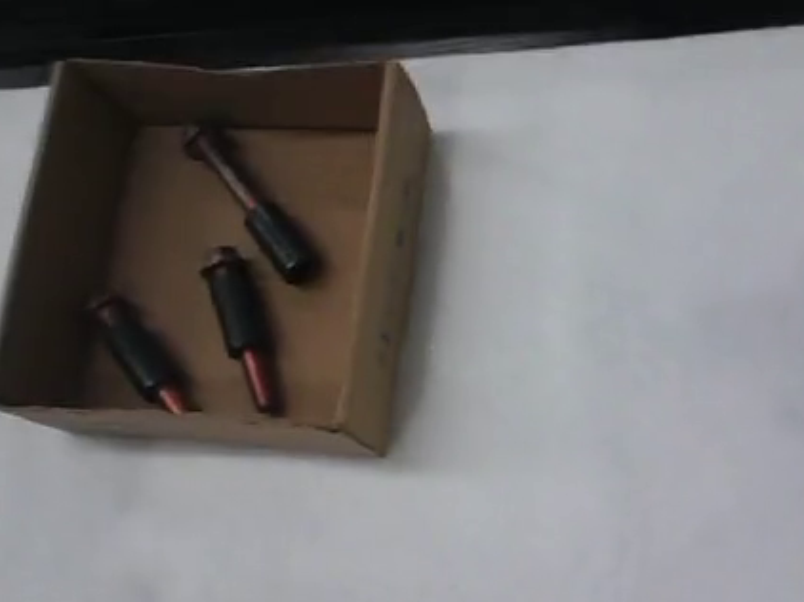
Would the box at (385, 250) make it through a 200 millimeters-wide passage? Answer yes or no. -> Yes.
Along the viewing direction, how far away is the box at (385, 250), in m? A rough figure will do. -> Around 0.35 meters.
